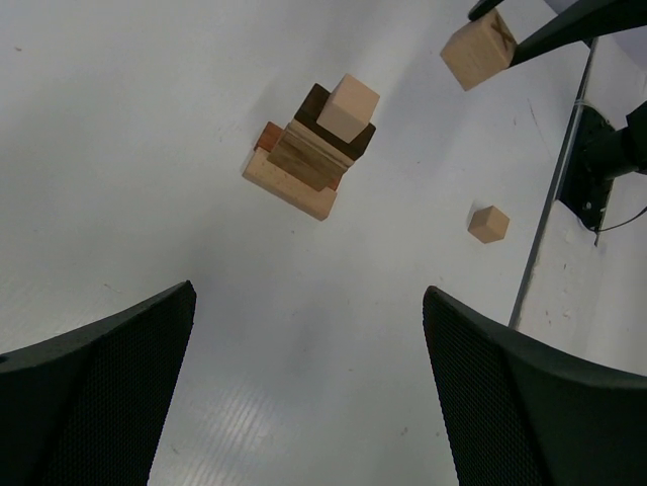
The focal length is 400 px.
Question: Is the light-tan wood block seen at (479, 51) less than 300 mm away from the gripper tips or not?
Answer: yes

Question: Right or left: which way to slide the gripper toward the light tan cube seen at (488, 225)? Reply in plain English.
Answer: Hmm, right.

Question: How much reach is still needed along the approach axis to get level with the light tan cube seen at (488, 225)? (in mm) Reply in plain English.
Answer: Around 226 mm to go.

